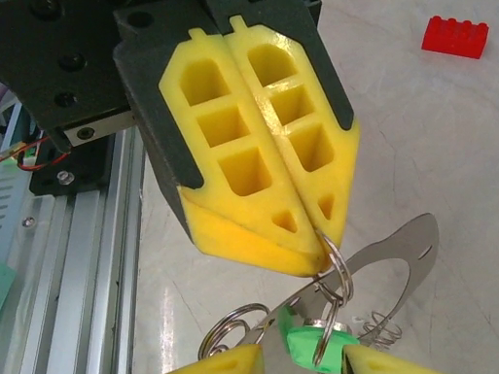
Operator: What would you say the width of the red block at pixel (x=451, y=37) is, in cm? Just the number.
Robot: 3.3
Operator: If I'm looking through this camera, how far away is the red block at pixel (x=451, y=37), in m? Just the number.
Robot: 0.407
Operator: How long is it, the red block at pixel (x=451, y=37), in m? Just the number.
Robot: 0.062
